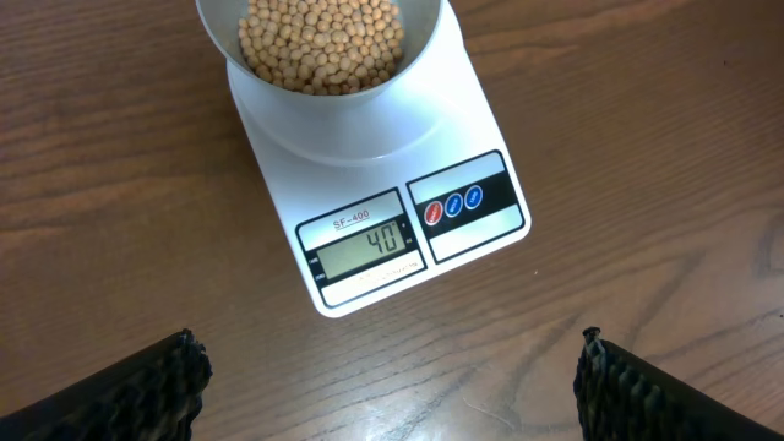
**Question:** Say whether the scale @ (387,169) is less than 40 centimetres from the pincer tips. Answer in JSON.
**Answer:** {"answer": true}

